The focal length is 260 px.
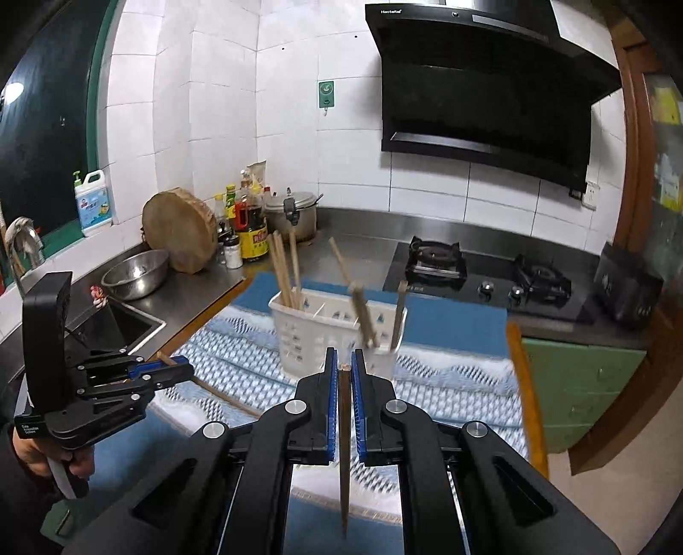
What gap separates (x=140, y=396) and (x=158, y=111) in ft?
3.78

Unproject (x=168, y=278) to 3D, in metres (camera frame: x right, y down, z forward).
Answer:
(-0.631, -0.046, 0.817)

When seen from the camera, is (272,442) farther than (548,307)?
No

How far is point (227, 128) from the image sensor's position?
88.5 cm

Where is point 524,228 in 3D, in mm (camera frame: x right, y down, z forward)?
(798, -268, 912)

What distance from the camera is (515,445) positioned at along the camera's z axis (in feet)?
0.94

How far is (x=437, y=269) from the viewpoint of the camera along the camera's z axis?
822mm

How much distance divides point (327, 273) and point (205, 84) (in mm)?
896

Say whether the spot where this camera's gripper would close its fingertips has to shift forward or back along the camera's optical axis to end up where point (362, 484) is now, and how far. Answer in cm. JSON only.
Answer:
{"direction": "forward", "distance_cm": 14.3}

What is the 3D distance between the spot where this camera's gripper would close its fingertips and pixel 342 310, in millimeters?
274

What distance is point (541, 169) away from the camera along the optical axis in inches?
28.45

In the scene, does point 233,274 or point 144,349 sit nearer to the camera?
point 144,349

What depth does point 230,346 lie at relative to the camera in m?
0.50

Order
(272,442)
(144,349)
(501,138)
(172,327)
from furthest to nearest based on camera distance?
(501,138) > (172,327) > (144,349) > (272,442)

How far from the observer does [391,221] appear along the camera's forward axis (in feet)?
3.57

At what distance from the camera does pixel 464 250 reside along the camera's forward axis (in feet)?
3.39

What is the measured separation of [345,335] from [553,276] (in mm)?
871

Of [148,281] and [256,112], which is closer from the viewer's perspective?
[148,281]

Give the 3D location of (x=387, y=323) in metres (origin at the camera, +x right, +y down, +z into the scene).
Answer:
(0.070, 0.049, 0.383)

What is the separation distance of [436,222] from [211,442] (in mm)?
1109

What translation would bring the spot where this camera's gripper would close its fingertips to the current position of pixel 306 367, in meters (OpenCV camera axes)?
(-0.055, 0.087, 0.278)

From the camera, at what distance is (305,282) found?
70.8 centimetres

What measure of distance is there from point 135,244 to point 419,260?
3.676ft

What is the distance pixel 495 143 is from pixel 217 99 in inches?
43.38

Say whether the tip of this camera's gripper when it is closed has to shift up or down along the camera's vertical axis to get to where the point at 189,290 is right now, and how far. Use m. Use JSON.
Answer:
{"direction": "up", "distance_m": 0.035}

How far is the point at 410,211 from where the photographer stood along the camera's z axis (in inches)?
41.84

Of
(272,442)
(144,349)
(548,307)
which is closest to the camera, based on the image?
(272,442)
